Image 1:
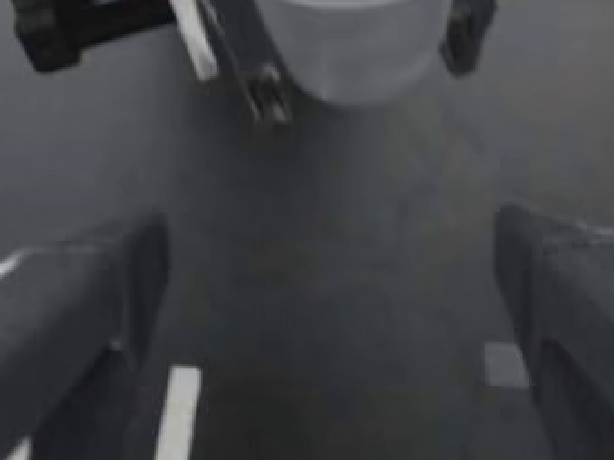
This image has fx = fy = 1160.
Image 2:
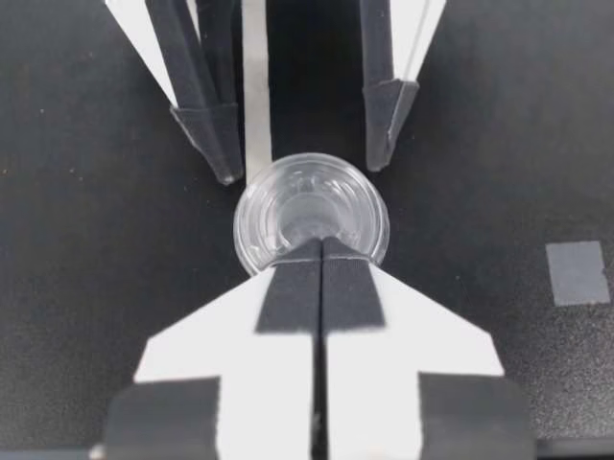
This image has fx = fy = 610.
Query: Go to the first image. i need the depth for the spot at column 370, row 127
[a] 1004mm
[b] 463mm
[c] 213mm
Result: b
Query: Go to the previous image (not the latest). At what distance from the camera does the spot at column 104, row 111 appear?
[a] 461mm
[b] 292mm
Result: a
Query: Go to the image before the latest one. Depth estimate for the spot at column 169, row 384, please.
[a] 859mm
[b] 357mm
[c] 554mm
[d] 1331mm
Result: b
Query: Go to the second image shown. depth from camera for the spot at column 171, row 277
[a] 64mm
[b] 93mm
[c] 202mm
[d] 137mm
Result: c
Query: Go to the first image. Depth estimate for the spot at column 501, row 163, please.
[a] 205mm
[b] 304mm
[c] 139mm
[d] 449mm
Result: d
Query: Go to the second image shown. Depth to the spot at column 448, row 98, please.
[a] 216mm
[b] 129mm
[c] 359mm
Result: a
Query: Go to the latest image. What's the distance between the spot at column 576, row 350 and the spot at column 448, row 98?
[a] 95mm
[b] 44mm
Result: a
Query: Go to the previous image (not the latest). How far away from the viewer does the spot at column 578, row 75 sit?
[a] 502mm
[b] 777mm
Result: a
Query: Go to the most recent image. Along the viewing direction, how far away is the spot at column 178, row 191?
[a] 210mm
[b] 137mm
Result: a
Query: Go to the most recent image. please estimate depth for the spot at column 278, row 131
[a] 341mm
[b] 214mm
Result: b
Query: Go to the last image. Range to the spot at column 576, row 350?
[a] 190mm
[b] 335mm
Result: a
